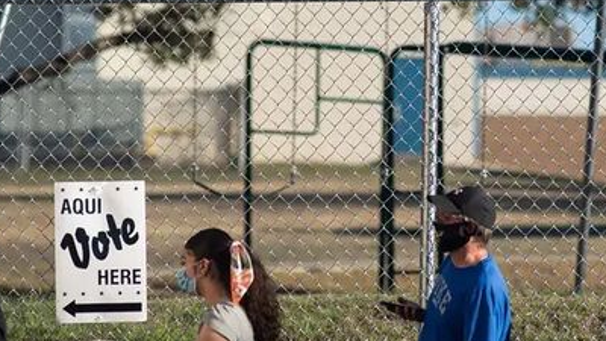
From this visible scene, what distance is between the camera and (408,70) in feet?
95.8

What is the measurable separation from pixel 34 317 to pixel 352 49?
689 cm

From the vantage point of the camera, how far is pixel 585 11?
19.6 m

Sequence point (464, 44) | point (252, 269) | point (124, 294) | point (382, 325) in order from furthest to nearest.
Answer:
point (464, 44)
point (382, 325)
point (124, 294)
point (252, 269)

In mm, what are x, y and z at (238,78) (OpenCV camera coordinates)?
(-1355, -1945, 69164)

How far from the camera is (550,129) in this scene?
4574 centimetres

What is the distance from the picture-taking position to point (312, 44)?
23.7 meters

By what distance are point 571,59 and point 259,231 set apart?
1017cm

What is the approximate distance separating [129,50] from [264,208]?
828 inches

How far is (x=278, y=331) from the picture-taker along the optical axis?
39.9 ft

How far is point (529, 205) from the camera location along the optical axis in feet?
103

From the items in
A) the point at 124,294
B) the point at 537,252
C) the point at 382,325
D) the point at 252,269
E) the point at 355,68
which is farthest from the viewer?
the point at 355,68

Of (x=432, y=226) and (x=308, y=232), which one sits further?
(x=308, y=232)

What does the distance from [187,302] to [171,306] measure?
1.50 ft

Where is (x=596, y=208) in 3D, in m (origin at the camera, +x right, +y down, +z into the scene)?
(2.72, 0.35, 30.43)

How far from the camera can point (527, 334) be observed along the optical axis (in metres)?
17.7

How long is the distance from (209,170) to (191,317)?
1748 cm

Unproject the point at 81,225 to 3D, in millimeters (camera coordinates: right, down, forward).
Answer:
(-950, 233, 14095)

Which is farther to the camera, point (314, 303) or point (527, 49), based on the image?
point (527, 49)

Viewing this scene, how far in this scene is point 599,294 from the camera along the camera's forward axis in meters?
19.6

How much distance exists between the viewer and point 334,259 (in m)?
27.9

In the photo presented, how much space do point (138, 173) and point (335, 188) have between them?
13888 mm

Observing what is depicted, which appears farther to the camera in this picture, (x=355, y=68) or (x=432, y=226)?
(x=355, y=68)
